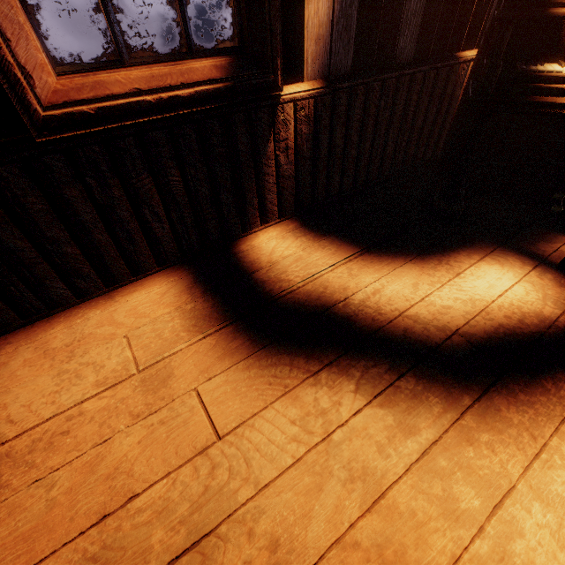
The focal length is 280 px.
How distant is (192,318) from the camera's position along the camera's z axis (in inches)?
61.1

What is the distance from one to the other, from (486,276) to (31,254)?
8.14 ft

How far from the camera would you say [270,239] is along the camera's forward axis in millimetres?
2047

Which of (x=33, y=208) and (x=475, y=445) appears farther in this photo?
(x=33, y=208)

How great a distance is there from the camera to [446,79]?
2.34 meters

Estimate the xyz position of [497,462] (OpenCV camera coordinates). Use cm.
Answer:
(78, 66, 103)

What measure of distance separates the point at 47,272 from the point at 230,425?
1.23 metres

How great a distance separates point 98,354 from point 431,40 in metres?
3.00

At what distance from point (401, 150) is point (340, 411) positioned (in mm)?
2340

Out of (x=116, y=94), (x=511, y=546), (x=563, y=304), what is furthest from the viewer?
(x=563, y=304)

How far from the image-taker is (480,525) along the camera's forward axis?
2.99 ft

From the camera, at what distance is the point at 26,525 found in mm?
953

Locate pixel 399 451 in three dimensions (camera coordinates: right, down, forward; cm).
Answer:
(44, 64, 107)

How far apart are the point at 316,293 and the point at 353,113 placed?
1339mm

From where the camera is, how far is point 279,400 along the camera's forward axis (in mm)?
1221

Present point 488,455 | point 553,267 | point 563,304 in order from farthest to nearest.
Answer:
point 553,267 > point 563,304 > point 488,455

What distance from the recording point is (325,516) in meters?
0.94

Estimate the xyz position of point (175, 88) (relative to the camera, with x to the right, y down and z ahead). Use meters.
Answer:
(-0.49, -0.88, 1.29)

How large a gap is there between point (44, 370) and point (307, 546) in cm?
138

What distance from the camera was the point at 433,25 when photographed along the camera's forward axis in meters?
2.00

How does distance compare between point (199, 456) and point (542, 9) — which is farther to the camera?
point (542, 9)

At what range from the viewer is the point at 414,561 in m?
0.86
